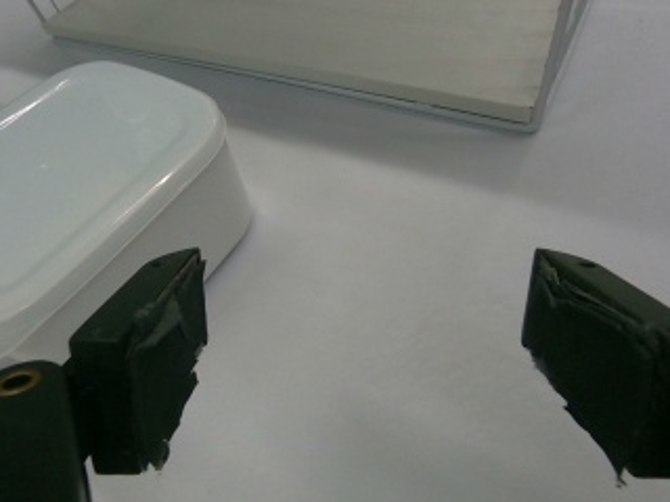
1. How much distance separates the camera from the container at 40,189 (millimeters)?
Approx. 167mm.
2. is the spot at 70,268 behind the spot at 442,151 depth-wise
Answer yes or no.
No.
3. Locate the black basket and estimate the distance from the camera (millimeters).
No black basket in view.
4. Depth estimate for the spot at 197,421, please. Answer in millimeters.
Approx. 173mm.
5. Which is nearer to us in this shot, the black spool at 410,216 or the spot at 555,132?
Not found.
